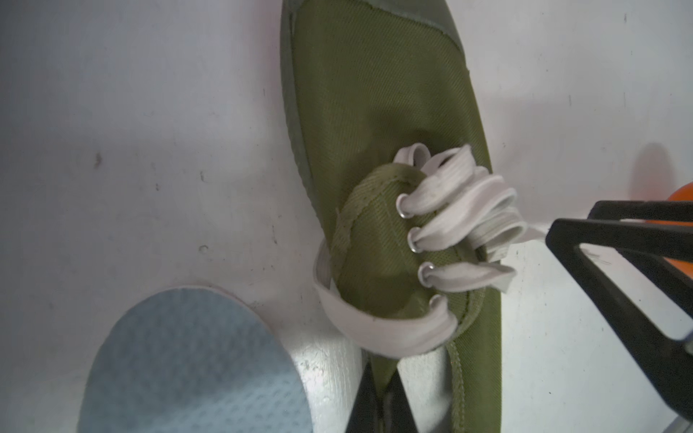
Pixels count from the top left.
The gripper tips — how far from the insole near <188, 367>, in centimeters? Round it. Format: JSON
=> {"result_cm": 8}
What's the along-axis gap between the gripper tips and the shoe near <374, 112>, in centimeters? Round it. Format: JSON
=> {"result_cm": 5}
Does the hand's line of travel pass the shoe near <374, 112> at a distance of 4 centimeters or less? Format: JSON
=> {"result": false}
